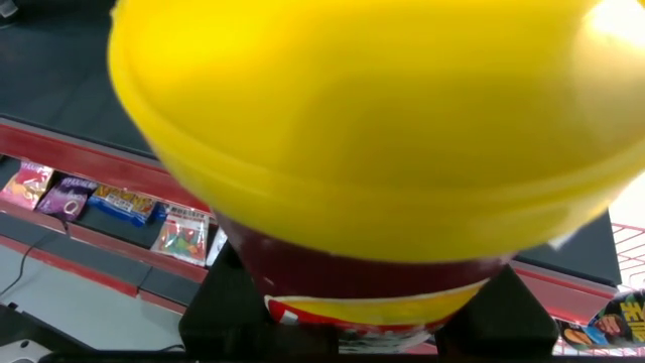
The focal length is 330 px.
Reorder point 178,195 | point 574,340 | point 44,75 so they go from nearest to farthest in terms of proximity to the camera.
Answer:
1. point 178,195
2. point 44,75
3. point 574,340

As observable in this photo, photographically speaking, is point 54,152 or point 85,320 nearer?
point 54,152

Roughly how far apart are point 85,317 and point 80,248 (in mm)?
226

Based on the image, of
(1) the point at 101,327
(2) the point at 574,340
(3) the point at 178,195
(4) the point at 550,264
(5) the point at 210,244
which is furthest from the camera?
(1) the point at 101,327

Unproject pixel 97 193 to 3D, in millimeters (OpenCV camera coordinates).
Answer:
(-523, 27, 776)

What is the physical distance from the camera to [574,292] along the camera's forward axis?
0.839 ft

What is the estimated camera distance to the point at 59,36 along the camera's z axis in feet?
1.518

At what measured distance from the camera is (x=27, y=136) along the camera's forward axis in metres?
0.360

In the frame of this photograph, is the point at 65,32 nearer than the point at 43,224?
Yes

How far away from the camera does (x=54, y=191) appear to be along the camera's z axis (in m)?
0.798

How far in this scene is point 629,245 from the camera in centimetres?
51.8

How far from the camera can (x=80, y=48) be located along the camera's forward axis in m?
0.446

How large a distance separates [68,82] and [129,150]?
0.159 meters

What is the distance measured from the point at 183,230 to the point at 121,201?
0.569 feet

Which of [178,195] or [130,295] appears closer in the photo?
[178,195]

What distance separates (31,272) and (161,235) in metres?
0.823

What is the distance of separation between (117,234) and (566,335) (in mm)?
884

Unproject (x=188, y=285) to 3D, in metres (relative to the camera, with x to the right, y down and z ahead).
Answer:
(-0.424, 0.336, 1.070)

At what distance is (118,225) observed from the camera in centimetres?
75.3

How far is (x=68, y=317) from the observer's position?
109.2cm

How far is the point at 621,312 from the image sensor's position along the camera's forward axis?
452 millimetres

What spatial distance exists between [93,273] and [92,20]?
36.40 inches

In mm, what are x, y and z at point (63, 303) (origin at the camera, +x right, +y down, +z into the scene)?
(-861, 407, 1113)
